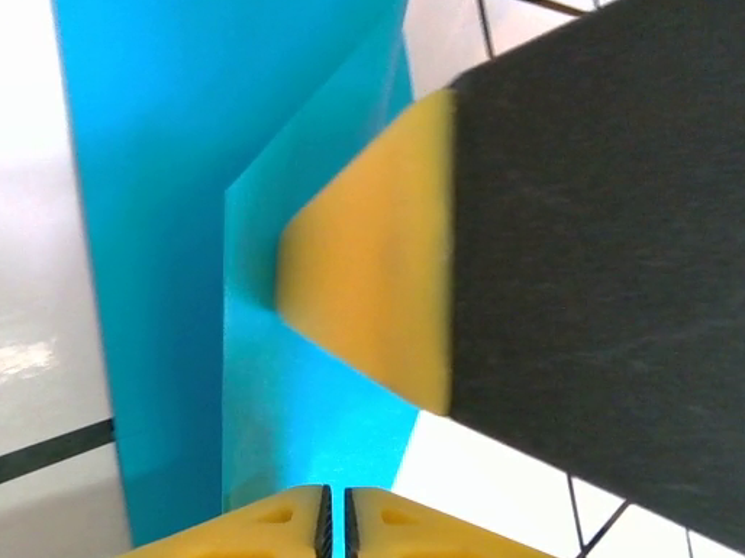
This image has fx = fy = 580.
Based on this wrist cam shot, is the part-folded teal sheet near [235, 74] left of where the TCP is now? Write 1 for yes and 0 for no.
1
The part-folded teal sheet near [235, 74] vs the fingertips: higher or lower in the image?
higher
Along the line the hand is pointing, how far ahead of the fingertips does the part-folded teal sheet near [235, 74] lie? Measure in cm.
5.9 cm
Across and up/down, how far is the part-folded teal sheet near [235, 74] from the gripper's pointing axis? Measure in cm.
left 2.2 cm and up 6.2 cm
